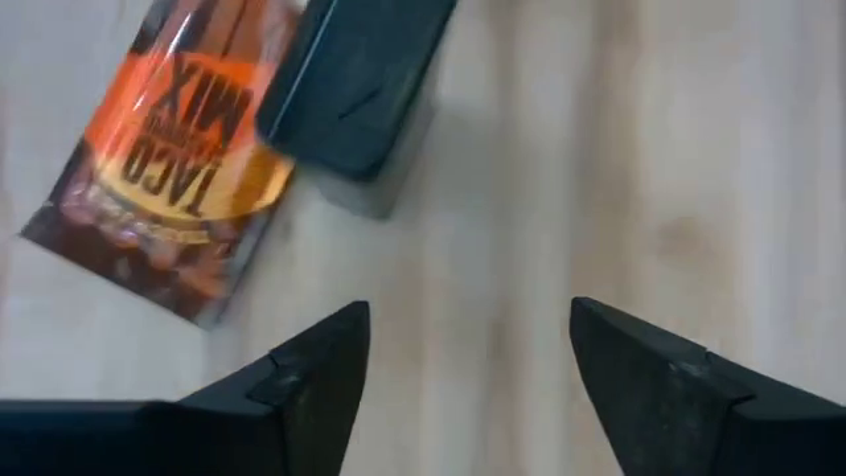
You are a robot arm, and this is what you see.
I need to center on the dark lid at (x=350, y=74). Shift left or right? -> Going by the photo, left.
